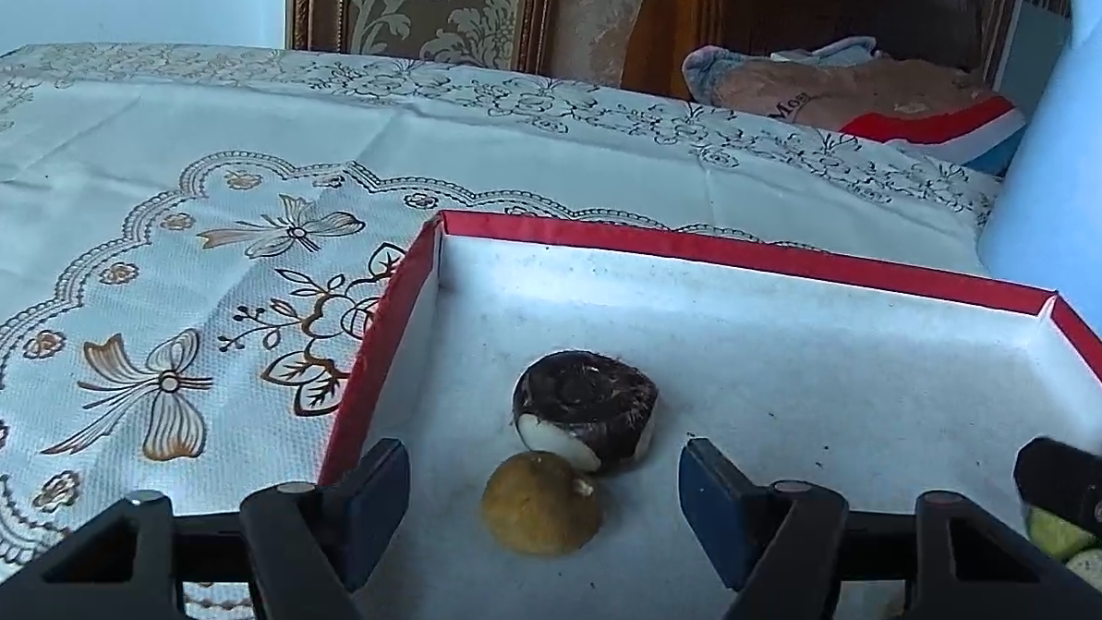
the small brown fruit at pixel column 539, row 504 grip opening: 3.0 centimetres
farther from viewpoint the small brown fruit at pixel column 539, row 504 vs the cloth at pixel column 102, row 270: the cloth
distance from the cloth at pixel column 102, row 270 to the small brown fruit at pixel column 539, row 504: 22.0 centimetres
